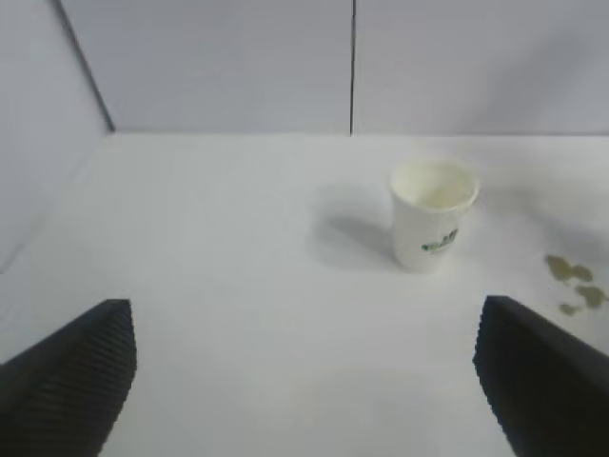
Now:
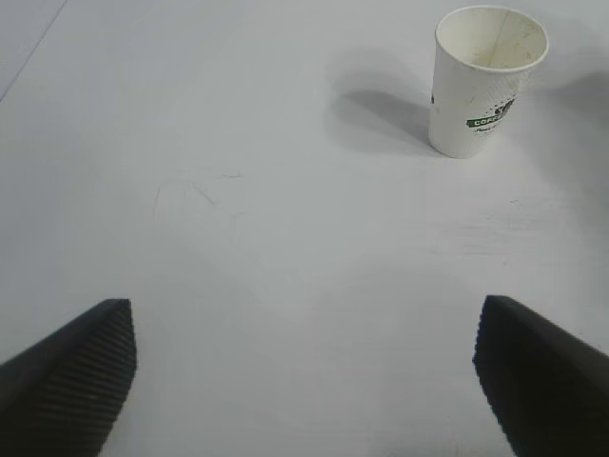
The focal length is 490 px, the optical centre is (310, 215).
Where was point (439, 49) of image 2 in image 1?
[393, 194]
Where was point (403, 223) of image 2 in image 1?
[375, 331]
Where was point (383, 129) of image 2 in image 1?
[358, 251]
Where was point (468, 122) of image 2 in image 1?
[423, 247]
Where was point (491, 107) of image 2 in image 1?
[439, 235]
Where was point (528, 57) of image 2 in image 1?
[465, 197]
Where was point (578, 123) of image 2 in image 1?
[517, 243]
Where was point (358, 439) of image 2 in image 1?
out of view
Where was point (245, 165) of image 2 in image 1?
[242, 282]
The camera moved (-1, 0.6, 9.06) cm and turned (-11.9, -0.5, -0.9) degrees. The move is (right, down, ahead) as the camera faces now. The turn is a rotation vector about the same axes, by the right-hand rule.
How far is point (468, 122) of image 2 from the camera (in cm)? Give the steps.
In image 1: (423, 247)
Lens distortion: small
Corrected for the turn = (423, 247) rotated by (11.9, 0.5, 0.9) degrees = (429, 147)
Shift in x = 429 - 468 = -39 px
Pixels from centre = 429 - 310 = 119 px
Depth = (focal length × move right - pixels from centre × move ahead) / shift = (490 × (-1) - 119 × 9.06) / (-39) = (-490 - 1078.14) / (-39) = -1568.14 / (-39) = 40.2 cm
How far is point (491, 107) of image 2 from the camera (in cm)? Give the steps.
In image 1: (439, 235)
Lens distortion: small
Corrected for the turn = (439, 235) rotated by (11.9, 0.5, 0.9) degrees = (446, 134)
Shift in x = 446 - 491 = -45 px
Pixels from centre = 446 - 310 = 136 px
Depth = (focal length × move right - pixels from centre × move ahead) / shift = (490 × (-1) - 136 × 9.06) / (-45) = (-490 - 1232.16) / (-45) = -1722.16 / (-45) = 38.3 cm
